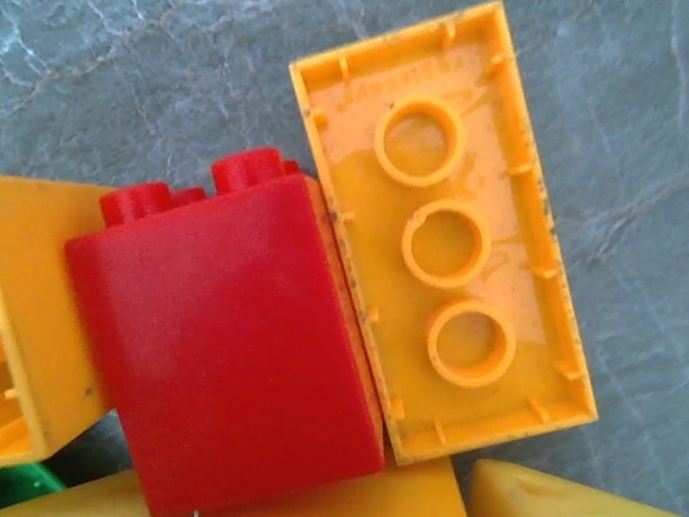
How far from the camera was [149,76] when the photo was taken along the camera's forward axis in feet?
0.31

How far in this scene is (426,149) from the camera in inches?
3.28

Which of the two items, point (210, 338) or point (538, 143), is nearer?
point (210, 338)

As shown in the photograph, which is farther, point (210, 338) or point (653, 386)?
point (653, 386)

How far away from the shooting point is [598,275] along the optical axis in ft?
0.31

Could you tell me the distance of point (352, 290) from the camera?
0.08 m

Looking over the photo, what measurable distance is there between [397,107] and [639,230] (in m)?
0.05

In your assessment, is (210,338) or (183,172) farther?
(183,172)

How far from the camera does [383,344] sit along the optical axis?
84 mm

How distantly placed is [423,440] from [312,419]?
2.6 cm

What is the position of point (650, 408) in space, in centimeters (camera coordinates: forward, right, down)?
(9.5, 5.4, 2.6)

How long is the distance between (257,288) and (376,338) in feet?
0.09

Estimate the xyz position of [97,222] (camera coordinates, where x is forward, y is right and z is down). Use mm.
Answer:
(78, -36, -5)

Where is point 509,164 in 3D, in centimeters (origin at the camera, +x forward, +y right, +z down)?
(8.2, 2.5, -1.4)

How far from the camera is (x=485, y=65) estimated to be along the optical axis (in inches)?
3.22

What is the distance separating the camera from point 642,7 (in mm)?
90

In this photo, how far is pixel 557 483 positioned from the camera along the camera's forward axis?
3.17 inches

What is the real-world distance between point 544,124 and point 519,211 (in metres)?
0.02

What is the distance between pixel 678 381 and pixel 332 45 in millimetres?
83

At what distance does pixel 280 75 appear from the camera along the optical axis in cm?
9.4
